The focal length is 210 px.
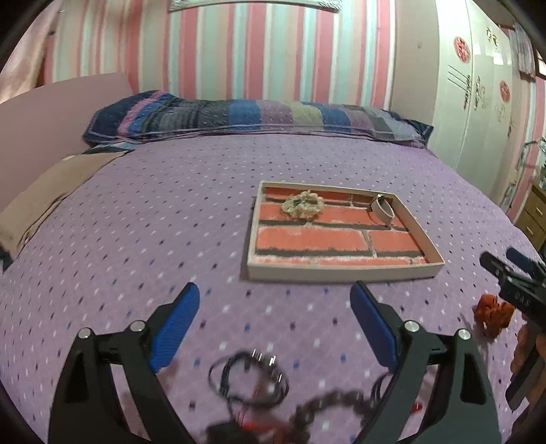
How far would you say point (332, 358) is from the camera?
0.630 ft

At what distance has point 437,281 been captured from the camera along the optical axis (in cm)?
27.7

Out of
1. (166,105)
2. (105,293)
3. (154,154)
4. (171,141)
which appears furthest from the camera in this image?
(166,105)

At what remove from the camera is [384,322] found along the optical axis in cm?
7.2

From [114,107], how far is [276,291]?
150.0 cm

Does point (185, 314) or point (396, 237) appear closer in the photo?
point (185, 314)

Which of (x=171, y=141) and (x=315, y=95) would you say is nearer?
(x=171, y=141)

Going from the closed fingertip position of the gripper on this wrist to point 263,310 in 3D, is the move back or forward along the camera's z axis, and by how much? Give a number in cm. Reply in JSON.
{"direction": "forward", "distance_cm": 11.4}

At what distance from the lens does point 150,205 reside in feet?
1.411

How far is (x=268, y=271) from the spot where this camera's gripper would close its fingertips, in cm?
14.1

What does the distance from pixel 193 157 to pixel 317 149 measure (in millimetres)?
486

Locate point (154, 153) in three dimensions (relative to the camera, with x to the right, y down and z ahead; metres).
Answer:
(-0.499, -0.297, 0.743)

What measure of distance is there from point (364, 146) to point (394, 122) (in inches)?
21.16

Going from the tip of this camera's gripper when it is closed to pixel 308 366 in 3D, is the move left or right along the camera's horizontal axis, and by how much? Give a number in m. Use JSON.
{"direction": "right", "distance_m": 0.038}

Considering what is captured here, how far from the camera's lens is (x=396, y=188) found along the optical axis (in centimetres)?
55.2

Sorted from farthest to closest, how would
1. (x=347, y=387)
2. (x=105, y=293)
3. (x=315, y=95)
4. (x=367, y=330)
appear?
1. (x=315, y=95)
2. (x=105, y=293)
3. (x=347, y=387)
4. (x=367, y=330)

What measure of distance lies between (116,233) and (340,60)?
5.958 feet

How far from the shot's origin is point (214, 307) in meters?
0.242

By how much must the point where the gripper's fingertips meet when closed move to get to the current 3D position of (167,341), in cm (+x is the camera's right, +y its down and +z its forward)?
(-4.4, 1.4, -6.1)

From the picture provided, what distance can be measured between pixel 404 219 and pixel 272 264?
1.101 ft

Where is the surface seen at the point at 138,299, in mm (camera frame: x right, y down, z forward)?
(-187, 103, 234)

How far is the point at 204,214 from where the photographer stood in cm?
40.9

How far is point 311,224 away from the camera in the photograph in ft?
1.285

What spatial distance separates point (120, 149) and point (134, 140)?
139 millimetres

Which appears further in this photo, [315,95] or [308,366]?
[315,95]

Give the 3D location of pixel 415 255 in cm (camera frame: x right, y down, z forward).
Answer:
(26.9, 5.9, 33.2)

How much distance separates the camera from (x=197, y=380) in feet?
0.531
